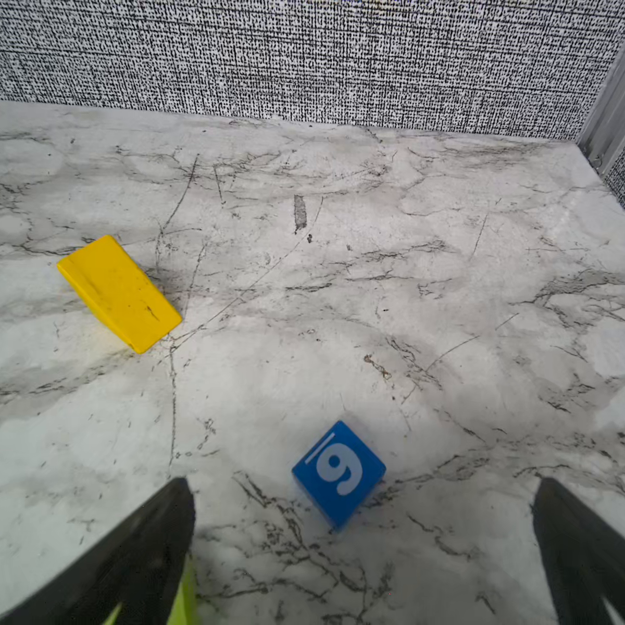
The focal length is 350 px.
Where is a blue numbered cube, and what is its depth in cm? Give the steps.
Pixel: (339, 470)
Edges: (312, 448), (364, 499)
Size in pixels = √((364 - 312)² + (499 - 448)²) = 73 px
Physical size ≈ 3.0 cm
Depth = focal length × physical size / size in pixels = 350 × 3.0 / 73 = 14.4 cm
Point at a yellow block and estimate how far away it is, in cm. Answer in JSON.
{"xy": [100, 270], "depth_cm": 18.6}
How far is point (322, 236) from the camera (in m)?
0.263
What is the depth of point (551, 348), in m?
0.216
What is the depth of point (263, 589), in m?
0.136
